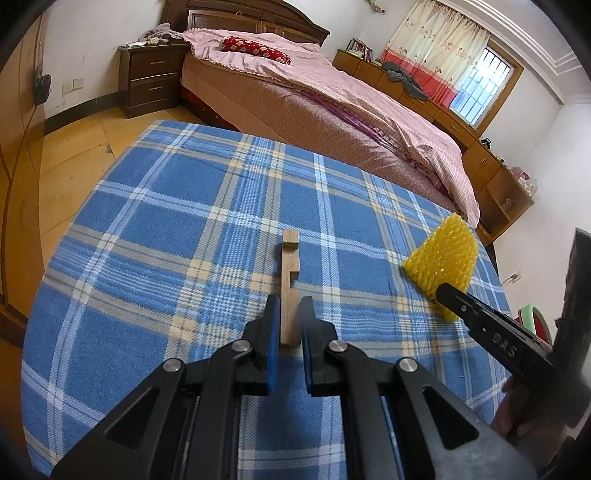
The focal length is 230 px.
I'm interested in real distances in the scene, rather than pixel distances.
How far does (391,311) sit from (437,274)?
61mm

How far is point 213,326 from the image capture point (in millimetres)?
109

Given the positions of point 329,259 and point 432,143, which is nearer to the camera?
point 329,259

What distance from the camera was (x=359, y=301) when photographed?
0.15 metres

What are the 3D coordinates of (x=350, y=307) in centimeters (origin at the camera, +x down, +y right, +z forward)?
(4.3, 3.9, 14.6)

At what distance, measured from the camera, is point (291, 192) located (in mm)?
197

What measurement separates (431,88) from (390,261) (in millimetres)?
3416

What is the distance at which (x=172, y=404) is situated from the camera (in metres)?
0.05

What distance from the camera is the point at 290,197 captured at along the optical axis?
19.3 centimetres

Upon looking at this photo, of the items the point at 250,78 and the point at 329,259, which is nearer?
the point at 329,259

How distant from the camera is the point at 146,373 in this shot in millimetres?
81

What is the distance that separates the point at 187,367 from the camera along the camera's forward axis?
2.72 inches

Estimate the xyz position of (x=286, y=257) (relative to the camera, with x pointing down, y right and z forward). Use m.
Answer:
(0.009, -0.004, 0.143)

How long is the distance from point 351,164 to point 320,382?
0.83m

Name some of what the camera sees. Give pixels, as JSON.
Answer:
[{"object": "yellow net", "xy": [441, 262]}]

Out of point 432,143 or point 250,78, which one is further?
point 250,78

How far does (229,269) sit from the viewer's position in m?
0.13

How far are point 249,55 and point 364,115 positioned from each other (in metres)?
0.80
